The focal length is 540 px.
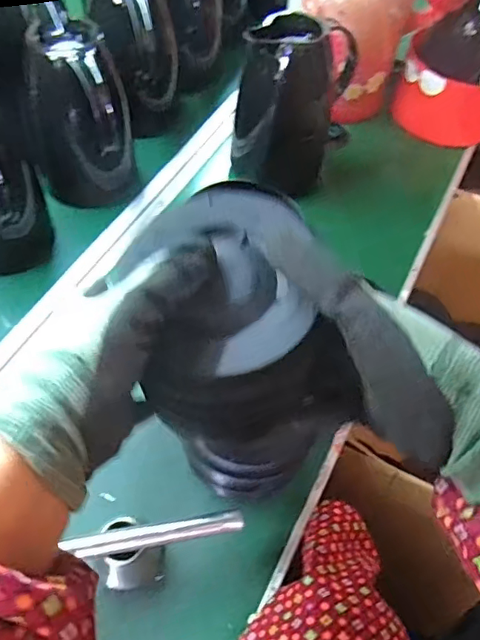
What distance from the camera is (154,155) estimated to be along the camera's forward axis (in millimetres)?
837

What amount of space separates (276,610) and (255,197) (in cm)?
32.3

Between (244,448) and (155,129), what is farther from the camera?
(155,129)

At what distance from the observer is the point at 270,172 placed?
73.0 cm

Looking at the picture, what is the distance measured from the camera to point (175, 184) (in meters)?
0.748

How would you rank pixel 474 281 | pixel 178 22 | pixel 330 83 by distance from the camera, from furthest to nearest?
pixel 474 281 > pixel 178 22 > pixel 330 83

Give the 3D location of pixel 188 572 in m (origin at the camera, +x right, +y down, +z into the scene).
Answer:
(-0.047, 0.230, 0.490)

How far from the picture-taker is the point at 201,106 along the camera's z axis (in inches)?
34.77

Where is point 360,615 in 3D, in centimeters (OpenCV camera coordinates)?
(8.8, 21.7, 39.6)

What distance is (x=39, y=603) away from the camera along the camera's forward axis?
197mm

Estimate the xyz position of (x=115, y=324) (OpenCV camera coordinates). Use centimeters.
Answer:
(-5.6, 0.2, 24.4)

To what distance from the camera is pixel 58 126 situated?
2.144 feet

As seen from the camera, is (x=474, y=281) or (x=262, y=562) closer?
(x=262, y=562)

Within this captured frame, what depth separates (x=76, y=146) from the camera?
675 mm

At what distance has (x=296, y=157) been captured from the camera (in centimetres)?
71.7

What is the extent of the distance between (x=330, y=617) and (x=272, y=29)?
59.9cm

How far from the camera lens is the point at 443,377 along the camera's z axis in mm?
237

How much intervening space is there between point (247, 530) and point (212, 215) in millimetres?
336

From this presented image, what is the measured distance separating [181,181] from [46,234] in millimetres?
197

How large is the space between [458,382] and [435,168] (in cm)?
68.4

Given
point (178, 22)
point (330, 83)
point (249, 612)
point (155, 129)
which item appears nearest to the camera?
point (249, 612)

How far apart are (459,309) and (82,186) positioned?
68.8cm

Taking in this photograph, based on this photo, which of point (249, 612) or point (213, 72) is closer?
point (249, 612)
